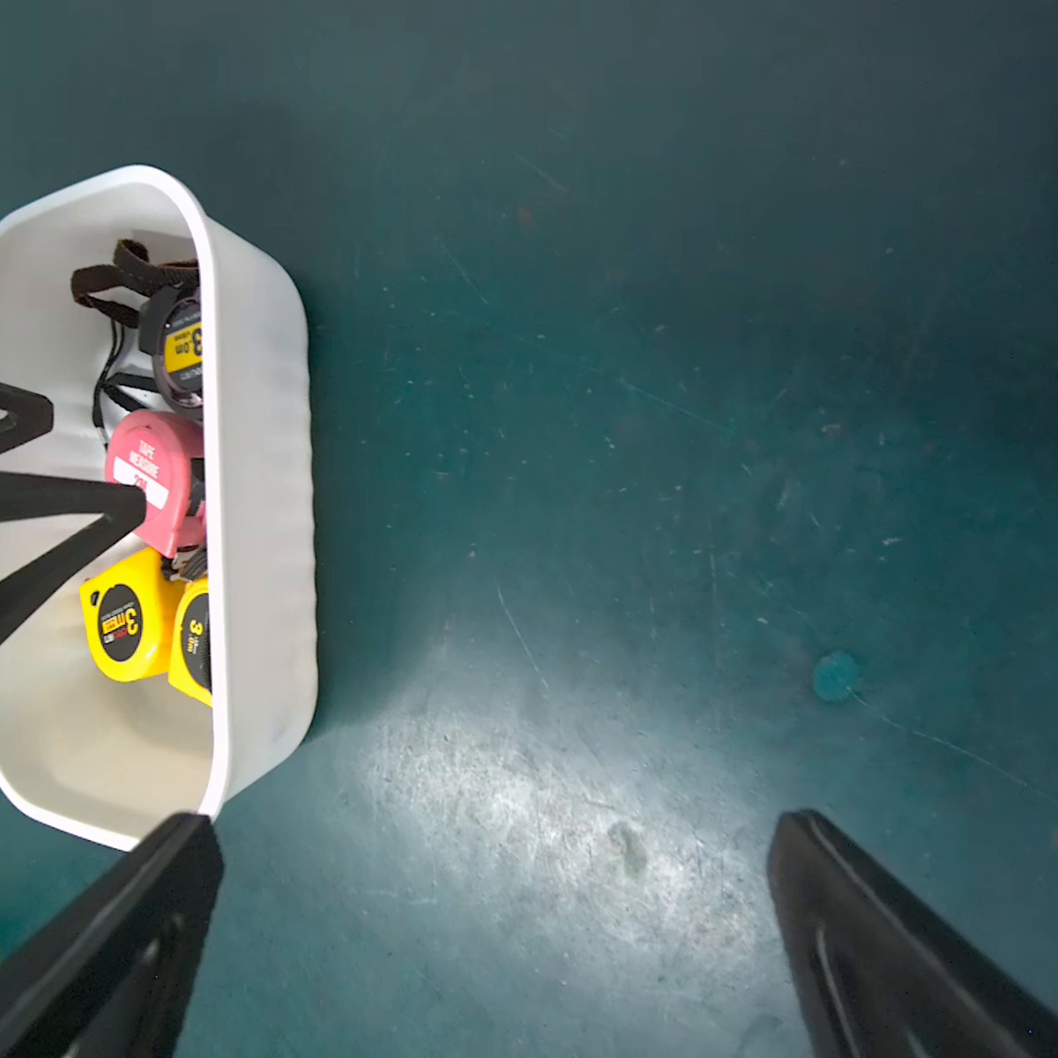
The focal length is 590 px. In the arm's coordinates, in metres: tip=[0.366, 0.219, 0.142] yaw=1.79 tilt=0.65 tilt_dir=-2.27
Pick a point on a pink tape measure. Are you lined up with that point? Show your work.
Pink tape measure: pixel (153, 457)
Spot straight below the gripper: (640, 686)
Error right in the picture: about -0.216 m
Error up in the picture: about 0.084 m
Picture right, in the arm's axes = (cos(yaw), sin(yaw)) = (cos(1.79), sin(1.79)) = (-0.217, 0.976)
Picture up, in the arm's axes = (-sin(yaw), cos(yaw)) = (-0.976, -0.217)
Move = error right * picture right + error up * picture up = -0.216 * (-0.217, 0.976) + 0.084 * (-0.976, -0.217) = (-0.035, -0.229) m
Goal = tip + move = (0.366, 0.219) + (-0.035, -0.229) = (0.331, -0.010) m
Length of the move = sqrt((-0.035)^2 + (-0.229)^2) = 0.232 m
Lined up (within 0.02 m)? 0.232 >= 0.02, so no
